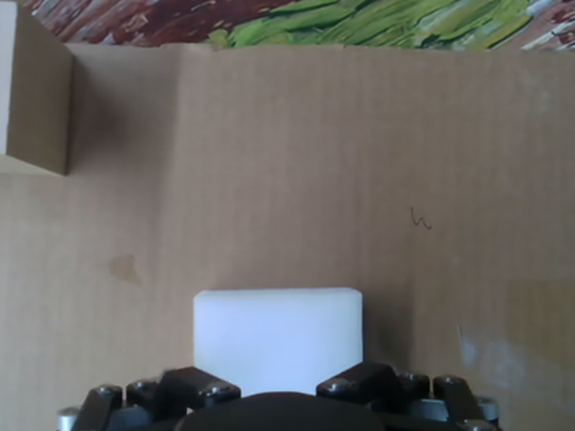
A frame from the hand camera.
What's the as-the-crow-flies distance from the surface at (118, 365) to the surface at (557, 78)? -> Roughly 0.241 m.
Point to the board. (Use n/a if it's out of view.) -> (397, 164)
Need depth of the surface at (184, 4) from the camera. -> That's 0.293 m.
